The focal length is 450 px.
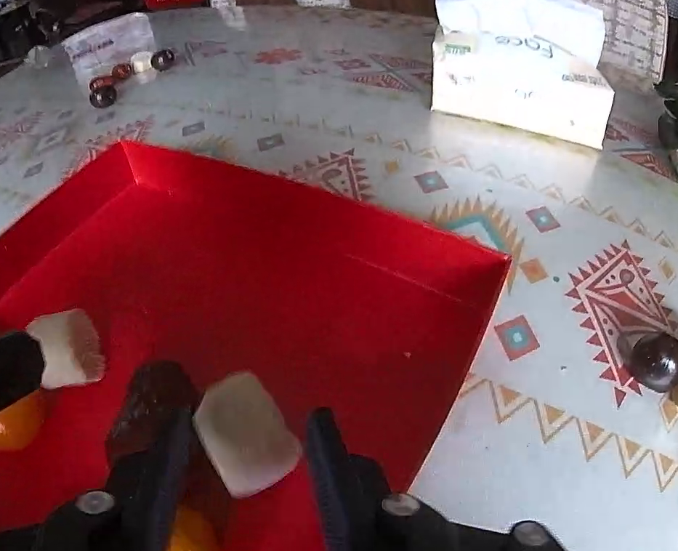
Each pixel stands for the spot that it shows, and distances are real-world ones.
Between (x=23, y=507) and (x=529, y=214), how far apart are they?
287 millimetres

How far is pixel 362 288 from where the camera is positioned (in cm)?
20.1

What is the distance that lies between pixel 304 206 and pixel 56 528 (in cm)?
17.2

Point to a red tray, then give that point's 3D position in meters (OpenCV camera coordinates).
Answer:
(249, 245), at (-0.045, -0.015, 0.221)

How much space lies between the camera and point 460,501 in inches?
5.46

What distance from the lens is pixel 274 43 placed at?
0.455 m

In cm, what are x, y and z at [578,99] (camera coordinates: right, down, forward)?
(17.7, -12.5, 27.0)

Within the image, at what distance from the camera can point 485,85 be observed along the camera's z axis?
0.287 meters

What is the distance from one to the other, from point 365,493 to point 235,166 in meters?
0.172

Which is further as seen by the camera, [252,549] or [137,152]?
[137,152]

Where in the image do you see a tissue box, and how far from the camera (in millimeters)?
(518,81), 277 millimeters

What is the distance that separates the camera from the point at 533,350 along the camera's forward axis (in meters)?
0.181

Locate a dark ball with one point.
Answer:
[656,361]

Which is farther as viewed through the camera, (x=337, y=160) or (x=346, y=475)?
(x=337, y=160)

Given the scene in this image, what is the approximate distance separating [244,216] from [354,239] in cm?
6.6

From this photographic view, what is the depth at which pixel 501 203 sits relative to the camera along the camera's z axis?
248mm

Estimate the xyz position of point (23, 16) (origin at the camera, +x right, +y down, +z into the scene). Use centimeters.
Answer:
(-231.9, -215.0, 242.5)

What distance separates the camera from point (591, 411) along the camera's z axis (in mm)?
160

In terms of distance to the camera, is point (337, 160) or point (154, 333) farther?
point (337, 160)

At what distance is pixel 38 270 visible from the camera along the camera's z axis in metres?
0.214
